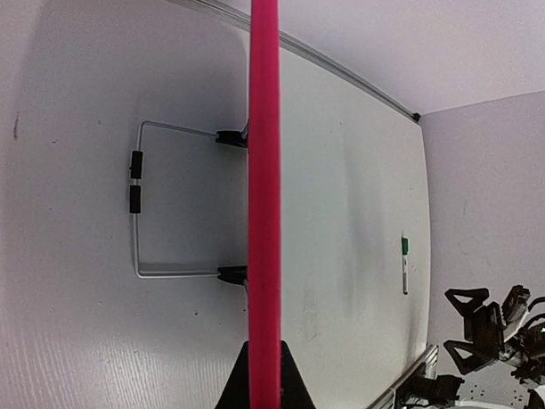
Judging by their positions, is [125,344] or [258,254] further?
[125,344]

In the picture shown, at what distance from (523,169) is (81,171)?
98.0cm

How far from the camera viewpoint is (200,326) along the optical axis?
0.314m

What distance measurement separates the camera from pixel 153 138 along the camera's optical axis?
11.50 inches

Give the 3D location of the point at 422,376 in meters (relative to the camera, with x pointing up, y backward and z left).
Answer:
(-0.520, -0.738, -0.452)

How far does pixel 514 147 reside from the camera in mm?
670

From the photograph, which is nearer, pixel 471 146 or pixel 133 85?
pixel 133 85

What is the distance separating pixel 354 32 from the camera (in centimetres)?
46.0

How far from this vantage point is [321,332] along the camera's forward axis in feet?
1.485

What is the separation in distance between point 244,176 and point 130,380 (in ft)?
0.882

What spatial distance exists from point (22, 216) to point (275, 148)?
0.257 meters

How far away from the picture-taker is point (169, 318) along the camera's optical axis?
28.9 cm

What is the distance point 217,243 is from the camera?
337 millimetres

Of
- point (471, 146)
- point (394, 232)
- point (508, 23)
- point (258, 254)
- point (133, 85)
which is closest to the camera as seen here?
point (258, 254)

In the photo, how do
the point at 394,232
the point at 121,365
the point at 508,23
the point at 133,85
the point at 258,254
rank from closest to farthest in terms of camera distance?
the point at 258,254
the point at 121,365
the point at 133,85
the point at 508,23
the point at 394,232

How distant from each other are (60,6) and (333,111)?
1.471 ft

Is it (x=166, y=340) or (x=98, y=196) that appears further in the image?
(x=166, y=340)

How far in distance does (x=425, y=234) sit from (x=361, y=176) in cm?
38.6

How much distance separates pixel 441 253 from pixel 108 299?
0.886m

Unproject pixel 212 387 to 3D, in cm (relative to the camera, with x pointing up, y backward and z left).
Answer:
(-21.9, -31.4, 7.1)

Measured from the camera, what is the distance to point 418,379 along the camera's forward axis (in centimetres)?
68.5

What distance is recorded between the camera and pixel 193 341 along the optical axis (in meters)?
0.305

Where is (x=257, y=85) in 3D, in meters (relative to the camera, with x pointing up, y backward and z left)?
(0.027, -0.064, 0.003)
